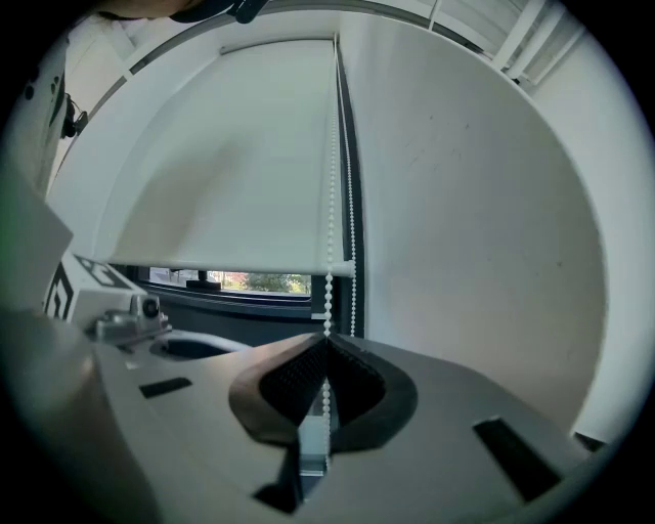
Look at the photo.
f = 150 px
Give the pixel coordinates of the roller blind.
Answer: <225, 173>
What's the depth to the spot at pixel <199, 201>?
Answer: That's 0.206 meters.
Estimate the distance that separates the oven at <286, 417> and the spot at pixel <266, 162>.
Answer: I can't see the oven here.
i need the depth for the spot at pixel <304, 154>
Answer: Maybe 0.230 meters.
